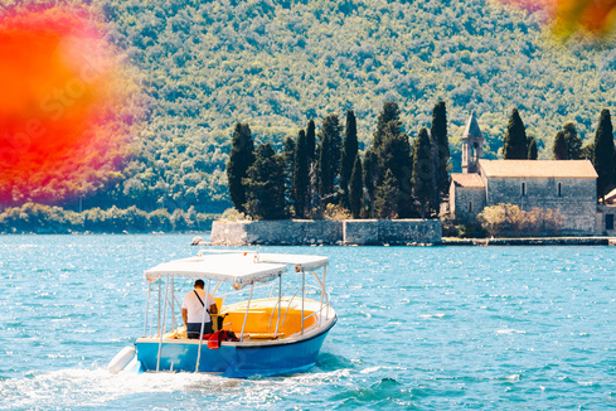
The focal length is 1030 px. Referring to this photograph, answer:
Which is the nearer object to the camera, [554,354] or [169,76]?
[169,76]

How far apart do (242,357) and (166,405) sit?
2.91 m

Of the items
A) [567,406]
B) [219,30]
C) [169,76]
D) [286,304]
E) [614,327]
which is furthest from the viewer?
[614,327]

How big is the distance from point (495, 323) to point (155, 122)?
37303mm

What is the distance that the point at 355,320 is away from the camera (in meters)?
39.2

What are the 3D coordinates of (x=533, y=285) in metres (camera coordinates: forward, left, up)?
(60.21, -13.22, -4.68)

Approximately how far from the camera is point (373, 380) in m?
24.8

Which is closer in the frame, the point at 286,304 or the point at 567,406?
the point at 567,406

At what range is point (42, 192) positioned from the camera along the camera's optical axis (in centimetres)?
167

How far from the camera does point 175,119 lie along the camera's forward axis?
18.8 ft

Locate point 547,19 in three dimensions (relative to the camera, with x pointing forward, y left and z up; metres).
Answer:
(1.59, -0.37, 0.29)

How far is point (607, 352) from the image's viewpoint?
31.3 metres

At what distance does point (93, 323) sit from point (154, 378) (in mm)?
17013

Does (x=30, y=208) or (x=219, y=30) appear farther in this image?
(x=219, y=30)

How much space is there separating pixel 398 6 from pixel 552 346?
23845 millimetres

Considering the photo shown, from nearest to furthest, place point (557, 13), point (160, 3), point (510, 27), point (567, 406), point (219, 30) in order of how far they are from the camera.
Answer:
point (557, 13) → point (510, 27) → point (160, 3) → point (219, 30) → point (567, 406)

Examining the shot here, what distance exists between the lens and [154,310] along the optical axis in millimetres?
42162

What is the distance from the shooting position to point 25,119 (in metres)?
1.28

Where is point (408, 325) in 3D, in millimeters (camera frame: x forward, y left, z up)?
(37751, -3699, -4404)

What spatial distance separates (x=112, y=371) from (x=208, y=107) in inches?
564

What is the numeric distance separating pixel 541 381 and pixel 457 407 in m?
4.50

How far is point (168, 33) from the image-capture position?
3.38 metres

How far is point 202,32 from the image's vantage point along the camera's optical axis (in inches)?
216
